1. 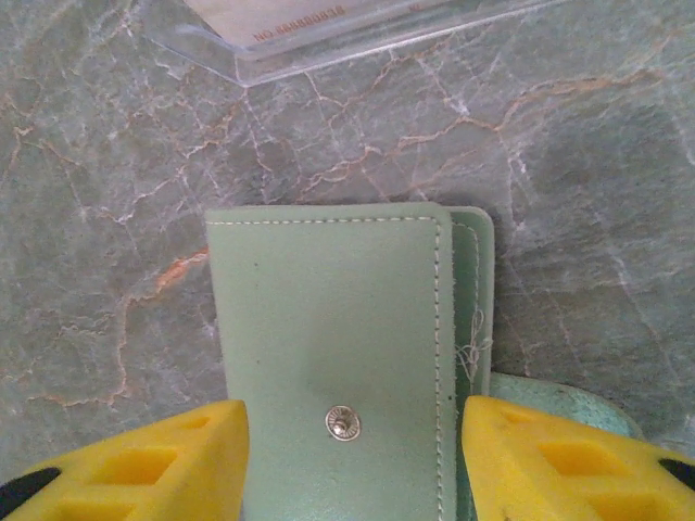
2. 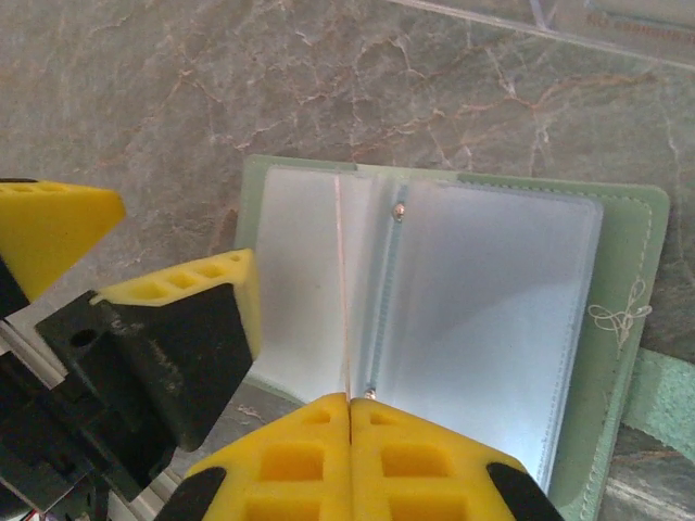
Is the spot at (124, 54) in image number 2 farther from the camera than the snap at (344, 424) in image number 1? yes
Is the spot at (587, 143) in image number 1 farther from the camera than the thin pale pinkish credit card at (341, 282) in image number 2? no
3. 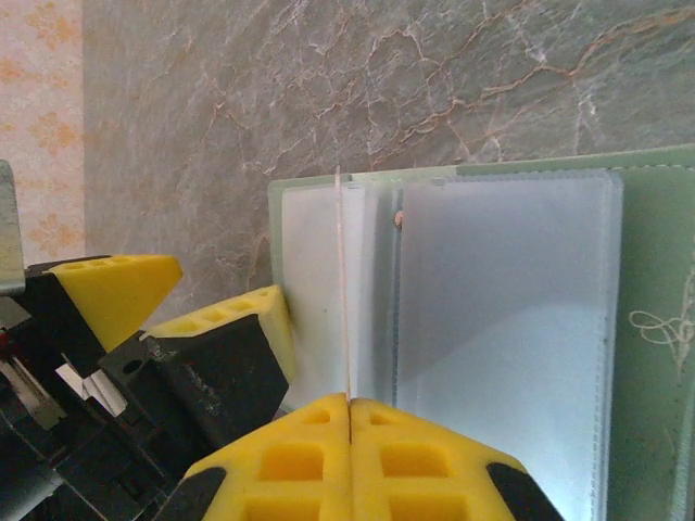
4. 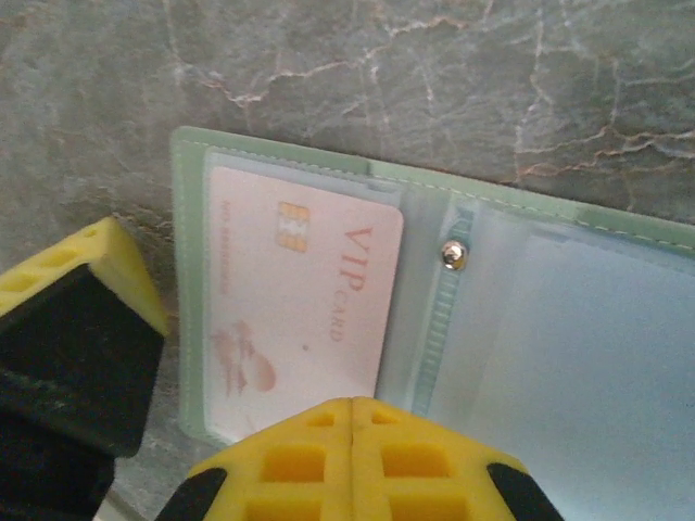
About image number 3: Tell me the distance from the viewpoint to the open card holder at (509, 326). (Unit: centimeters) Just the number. 10.8
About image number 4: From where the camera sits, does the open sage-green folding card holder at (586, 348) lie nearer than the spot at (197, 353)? yes
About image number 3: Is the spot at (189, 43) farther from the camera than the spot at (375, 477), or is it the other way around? spot at (189, 43)
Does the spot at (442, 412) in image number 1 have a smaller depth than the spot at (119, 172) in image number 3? yes
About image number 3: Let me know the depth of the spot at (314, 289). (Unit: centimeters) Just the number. 17.0
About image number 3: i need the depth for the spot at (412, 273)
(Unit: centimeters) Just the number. 13.4
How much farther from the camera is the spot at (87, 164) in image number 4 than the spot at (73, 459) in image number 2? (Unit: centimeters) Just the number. 2.9
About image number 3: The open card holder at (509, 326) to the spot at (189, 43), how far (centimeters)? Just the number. 27.8
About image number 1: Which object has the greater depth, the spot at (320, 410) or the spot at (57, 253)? spot at (57, 253)
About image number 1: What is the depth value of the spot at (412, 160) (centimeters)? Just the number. 10.8
